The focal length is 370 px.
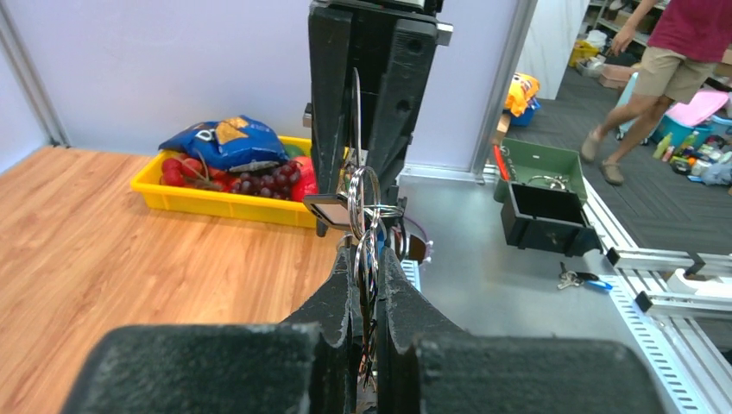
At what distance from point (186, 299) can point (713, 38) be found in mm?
2838

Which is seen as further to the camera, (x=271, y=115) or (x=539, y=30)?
(x=539, y=30)

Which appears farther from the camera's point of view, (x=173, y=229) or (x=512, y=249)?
(x=512, y=249)

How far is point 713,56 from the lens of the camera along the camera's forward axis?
210.0cm

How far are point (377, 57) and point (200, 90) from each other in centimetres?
75.3

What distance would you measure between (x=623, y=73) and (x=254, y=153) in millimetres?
4990

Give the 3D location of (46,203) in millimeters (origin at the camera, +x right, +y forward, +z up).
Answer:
(-614, 693, 14)

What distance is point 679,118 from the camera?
3.114 metres

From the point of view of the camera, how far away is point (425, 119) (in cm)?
85.4

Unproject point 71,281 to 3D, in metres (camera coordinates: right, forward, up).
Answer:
(-0.460, 0.563, -0.109)

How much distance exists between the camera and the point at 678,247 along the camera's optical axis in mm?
2131

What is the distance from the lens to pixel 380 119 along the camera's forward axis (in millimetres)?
205

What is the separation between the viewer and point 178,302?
554 mm

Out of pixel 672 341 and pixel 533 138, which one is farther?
pixel 533 138

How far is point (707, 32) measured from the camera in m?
2.041

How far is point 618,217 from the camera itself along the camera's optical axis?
2.323 metres

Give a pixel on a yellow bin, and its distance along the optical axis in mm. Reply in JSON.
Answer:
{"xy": [216, 205], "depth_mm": 685}

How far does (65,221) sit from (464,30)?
82.7cm
